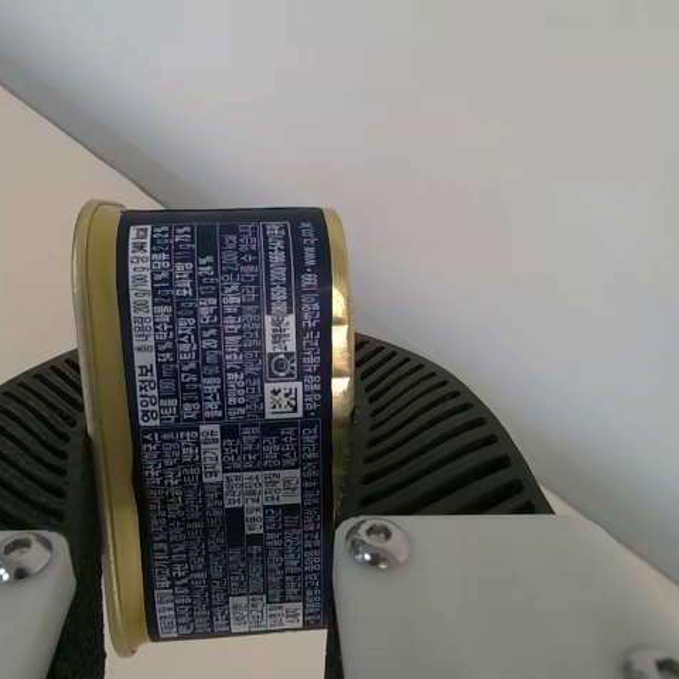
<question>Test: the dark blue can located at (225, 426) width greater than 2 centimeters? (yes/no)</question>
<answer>Yes</answer>
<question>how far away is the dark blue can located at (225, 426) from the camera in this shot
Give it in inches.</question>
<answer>About 3.6 inches</answer>
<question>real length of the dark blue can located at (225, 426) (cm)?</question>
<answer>About 7.4 centimeters</answer>
